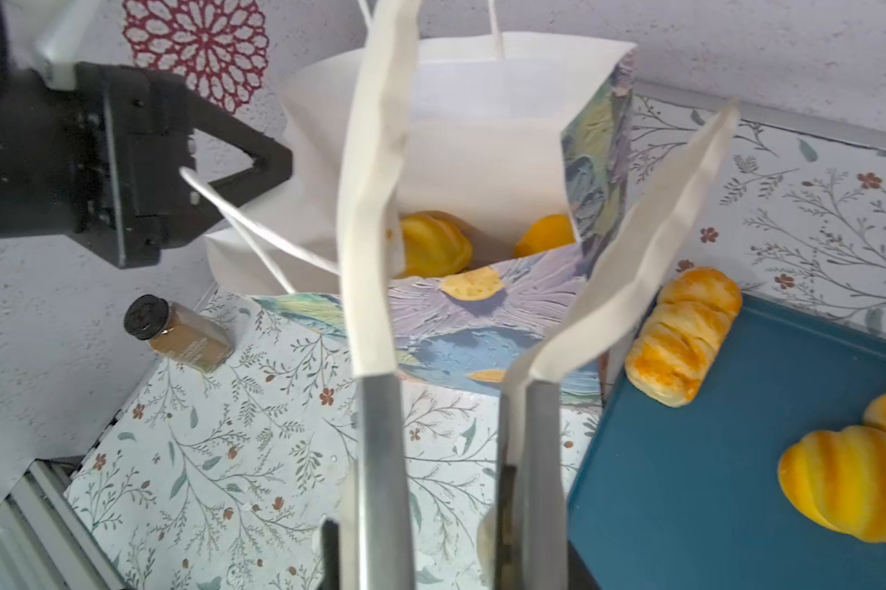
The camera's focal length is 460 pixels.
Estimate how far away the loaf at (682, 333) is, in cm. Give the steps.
Actual span ~ 11.2 cm
Opposite edges: (650, 396), (715, 271)
Span in the image = sqrt((715 - 650)**2 + (396 - 271)**2) = 141 px
Depth = focal length * actual span / span in the image = 460 * 11.2 / 141 = 36.5 cm
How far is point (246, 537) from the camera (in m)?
0.449
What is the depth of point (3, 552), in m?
0.516
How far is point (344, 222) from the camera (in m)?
0.081
